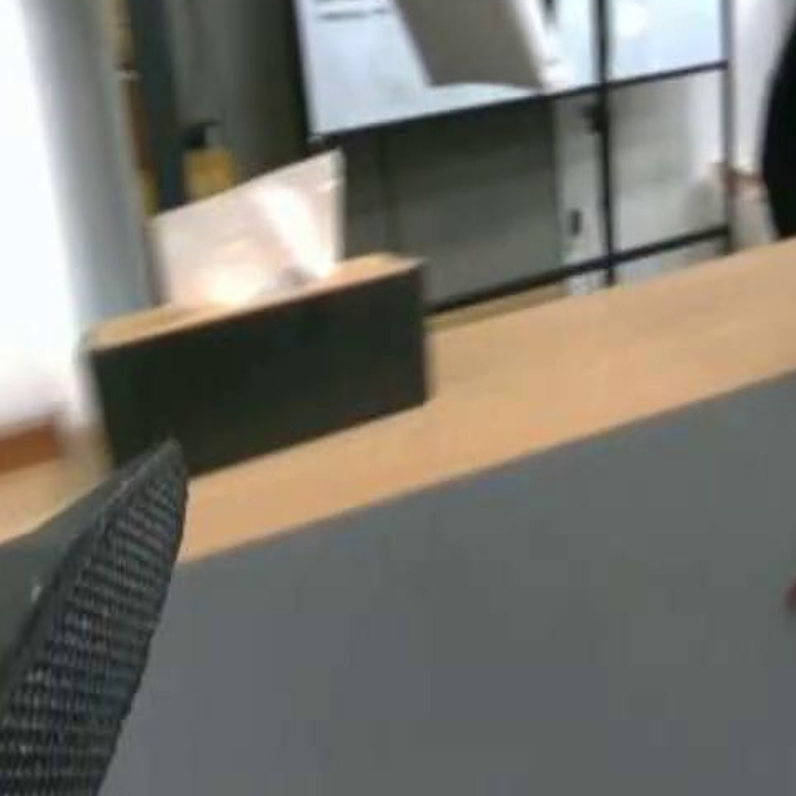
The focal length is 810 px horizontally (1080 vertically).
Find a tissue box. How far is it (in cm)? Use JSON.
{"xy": [259, 352], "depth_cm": 51.9}
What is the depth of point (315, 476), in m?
0.473
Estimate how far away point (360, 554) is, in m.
0.402
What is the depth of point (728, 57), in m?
2.430
